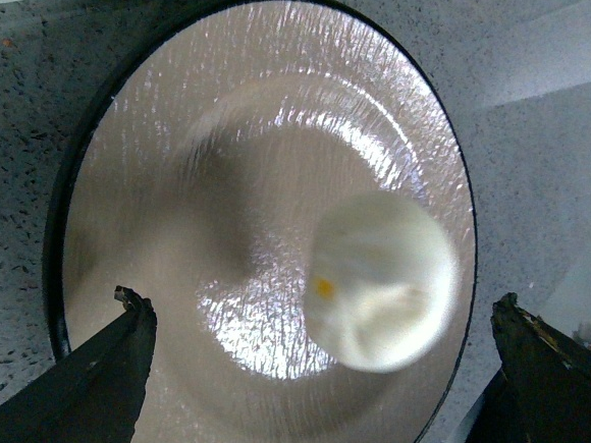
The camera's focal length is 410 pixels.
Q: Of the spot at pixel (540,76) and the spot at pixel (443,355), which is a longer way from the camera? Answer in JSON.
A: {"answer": "spot at pixel (540,76)"}
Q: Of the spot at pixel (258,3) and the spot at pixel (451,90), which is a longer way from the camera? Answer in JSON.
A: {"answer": "spot at pixel (451,90)"}
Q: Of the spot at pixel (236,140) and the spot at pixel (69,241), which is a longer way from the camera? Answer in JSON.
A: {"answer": "spot at pixel (236,140)"}
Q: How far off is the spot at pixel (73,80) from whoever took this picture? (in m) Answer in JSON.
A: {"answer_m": 0.150}
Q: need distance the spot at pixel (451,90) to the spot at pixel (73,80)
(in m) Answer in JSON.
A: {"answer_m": 0.264}
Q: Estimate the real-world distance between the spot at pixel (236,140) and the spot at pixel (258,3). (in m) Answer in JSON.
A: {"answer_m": 0.051}
